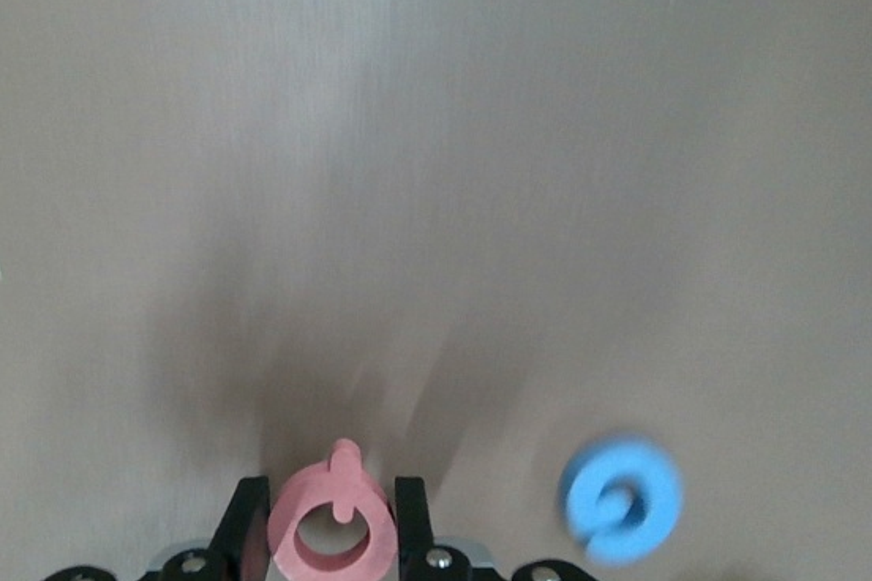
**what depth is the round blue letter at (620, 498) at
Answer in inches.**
approximately 6.8 in

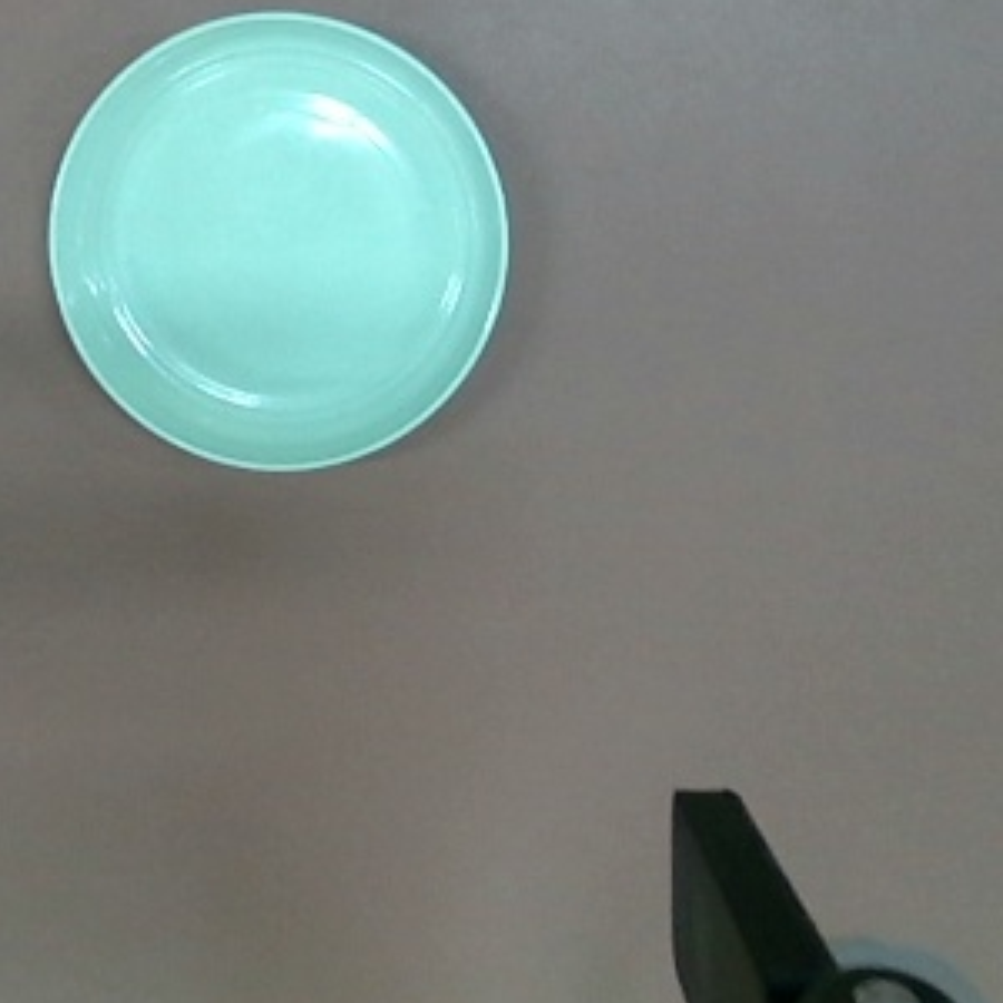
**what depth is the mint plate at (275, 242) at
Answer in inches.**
approximately 22.9 in

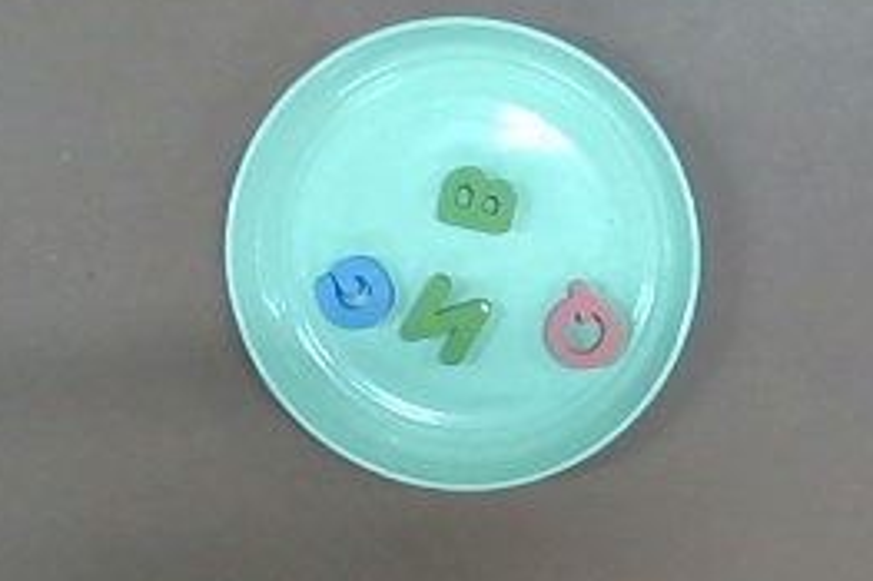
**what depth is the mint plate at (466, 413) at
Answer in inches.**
approximately 22.4 in

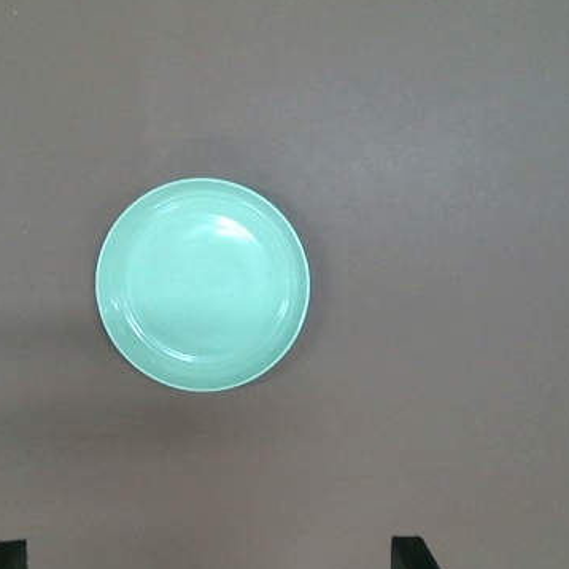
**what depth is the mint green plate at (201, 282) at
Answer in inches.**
approximately 23.3 in

